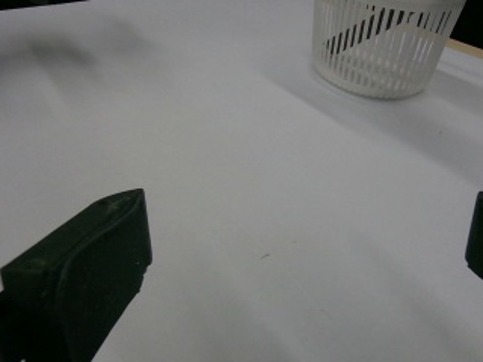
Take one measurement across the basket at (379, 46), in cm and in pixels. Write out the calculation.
True span ≈ 12.1 cm
Edges: (313, 49), (443, 49)
Apparent span = 443 - 313 = 130 px
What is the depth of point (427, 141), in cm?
26.7
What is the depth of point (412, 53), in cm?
28.0
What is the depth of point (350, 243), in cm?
18.9
